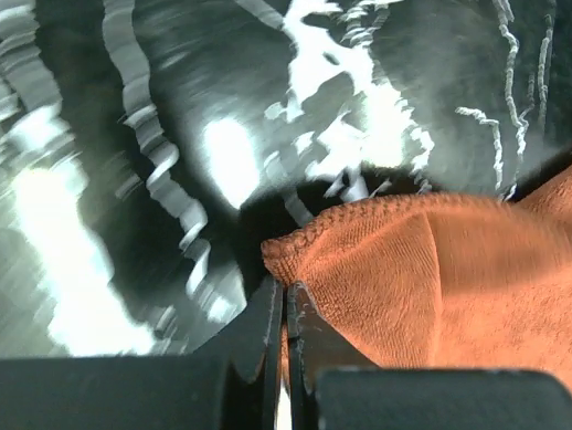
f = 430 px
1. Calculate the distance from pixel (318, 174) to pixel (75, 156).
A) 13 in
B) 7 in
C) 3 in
C
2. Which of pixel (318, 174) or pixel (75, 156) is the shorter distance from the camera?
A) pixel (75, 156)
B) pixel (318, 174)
A
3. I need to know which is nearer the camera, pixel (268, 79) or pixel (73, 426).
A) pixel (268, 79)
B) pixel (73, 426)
B
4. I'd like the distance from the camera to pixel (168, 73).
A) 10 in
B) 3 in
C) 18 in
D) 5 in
D
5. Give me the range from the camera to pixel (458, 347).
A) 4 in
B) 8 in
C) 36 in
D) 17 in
B
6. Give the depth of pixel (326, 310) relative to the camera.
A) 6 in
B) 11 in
A
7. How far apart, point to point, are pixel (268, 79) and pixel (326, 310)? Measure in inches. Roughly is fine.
3 in.
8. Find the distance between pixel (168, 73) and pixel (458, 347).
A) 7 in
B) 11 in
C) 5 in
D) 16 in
A
